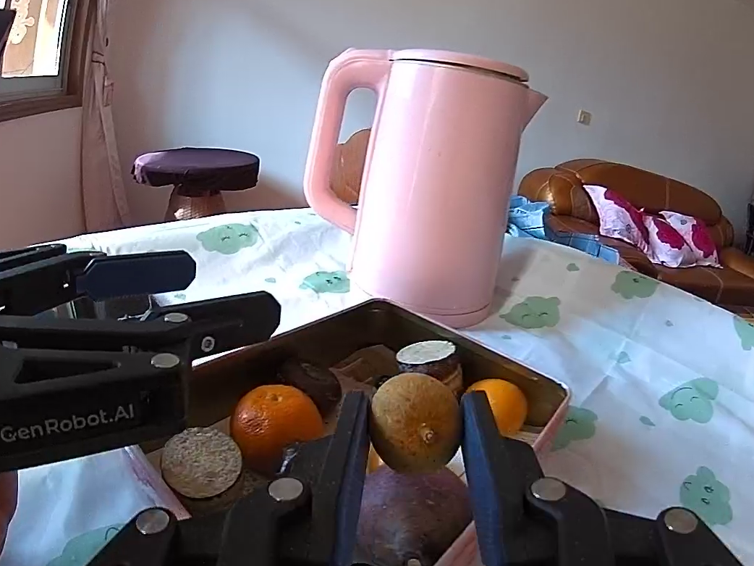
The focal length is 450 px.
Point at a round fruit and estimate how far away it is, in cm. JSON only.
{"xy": [415, 422], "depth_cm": 10.7}
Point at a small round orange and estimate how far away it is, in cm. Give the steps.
Pixel: (508, 403)
Endpoints: (484, 379), (522, 425)
Apparent span = sqrt((522 - 484)**2 + (425 - 379)**2) = 60 px
True span ~ 3.5 cm
Distance from the camera = focal length * true span / apparent span = 450 * 3.5 / 60 = 26.2 cm
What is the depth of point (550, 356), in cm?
35.8
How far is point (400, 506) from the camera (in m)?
0.147
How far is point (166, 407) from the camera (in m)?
0.090
